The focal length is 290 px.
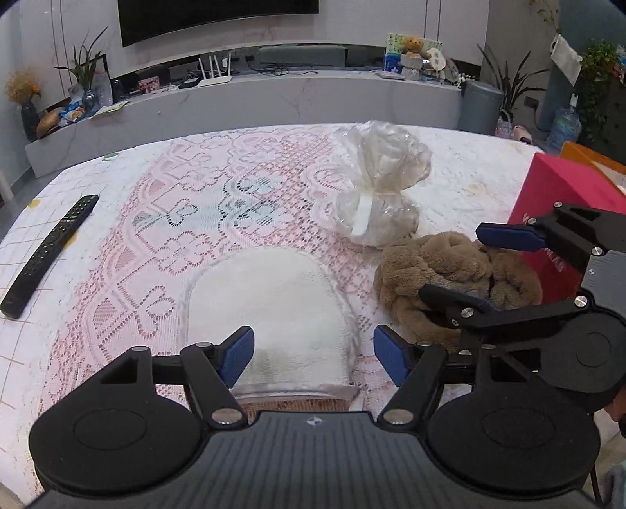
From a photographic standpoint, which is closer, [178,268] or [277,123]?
[178,268]

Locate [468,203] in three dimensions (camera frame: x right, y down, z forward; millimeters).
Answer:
(188, -73, 319)

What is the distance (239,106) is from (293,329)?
155.1cm

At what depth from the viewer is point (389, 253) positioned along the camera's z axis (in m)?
0.193

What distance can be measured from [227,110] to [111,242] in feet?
4.637

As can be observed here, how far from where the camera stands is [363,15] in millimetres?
1212

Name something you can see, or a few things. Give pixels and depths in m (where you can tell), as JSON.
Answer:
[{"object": "lace-covered table", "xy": [137, 274]}, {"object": "white folded cloth", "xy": [270, 305], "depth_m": 0.210}]

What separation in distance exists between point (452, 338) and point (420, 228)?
0.151 metres

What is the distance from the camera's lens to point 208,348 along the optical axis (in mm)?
102

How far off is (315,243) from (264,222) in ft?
0.195

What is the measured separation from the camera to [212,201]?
316 mm

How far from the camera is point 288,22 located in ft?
4.047

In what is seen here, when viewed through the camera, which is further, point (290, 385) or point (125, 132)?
point (125, 132)

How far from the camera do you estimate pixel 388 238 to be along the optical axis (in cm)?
22.8

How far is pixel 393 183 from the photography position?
0.216m

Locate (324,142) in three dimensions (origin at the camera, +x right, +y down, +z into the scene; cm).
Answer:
(1.6, -18.6, 42.8)

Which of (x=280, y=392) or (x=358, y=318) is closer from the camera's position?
(x=280, y=392)

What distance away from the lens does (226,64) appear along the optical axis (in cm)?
134.5
